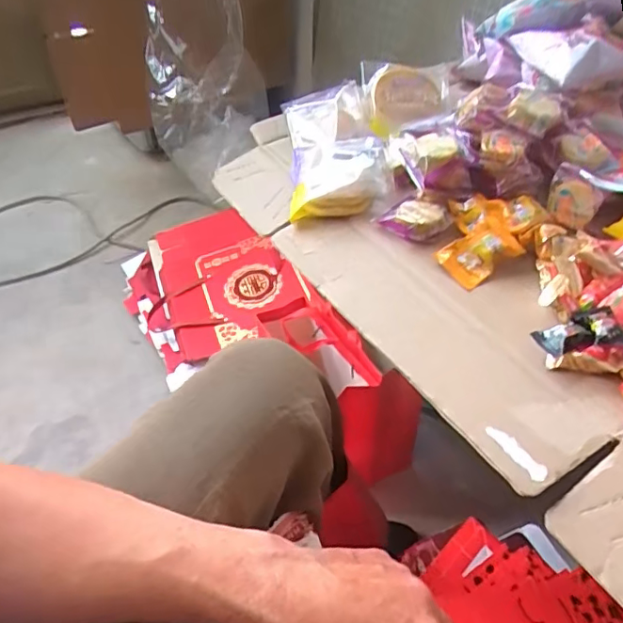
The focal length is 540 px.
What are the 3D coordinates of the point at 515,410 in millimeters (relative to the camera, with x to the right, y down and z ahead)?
(138, 67, 366)

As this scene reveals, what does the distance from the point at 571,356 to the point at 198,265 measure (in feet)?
2.706

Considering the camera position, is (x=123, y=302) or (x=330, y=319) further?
(x=123, y=302)

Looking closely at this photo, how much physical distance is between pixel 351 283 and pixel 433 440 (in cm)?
48.9

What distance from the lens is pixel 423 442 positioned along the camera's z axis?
0.874m

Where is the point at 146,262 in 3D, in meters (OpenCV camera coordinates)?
(-0.336, -0.100, 1.103)

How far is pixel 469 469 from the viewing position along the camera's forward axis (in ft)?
2.802

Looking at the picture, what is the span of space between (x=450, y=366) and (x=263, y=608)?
20.8 cm

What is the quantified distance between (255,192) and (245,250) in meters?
0.513

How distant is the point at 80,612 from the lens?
270mm

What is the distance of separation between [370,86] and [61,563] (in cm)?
54.5

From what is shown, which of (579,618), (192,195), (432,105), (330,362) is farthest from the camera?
(192,195)

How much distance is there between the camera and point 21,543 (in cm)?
25.8

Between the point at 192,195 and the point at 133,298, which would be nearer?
the point at 133,298

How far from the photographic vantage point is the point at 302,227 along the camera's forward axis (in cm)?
52.4

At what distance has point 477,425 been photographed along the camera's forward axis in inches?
14.26

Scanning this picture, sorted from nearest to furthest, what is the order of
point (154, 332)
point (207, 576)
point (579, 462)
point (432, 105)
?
point (207, 576) → point (579, 462) → point (432, 105) → point (154, 332)

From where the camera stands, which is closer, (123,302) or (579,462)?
(579,462)

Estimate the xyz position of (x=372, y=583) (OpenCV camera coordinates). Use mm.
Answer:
(33, 147, 293)

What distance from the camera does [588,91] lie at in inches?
22.36

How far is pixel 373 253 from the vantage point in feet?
1.583

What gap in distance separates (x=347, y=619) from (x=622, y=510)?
6.97 inches

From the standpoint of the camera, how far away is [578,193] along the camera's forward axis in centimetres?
47.5
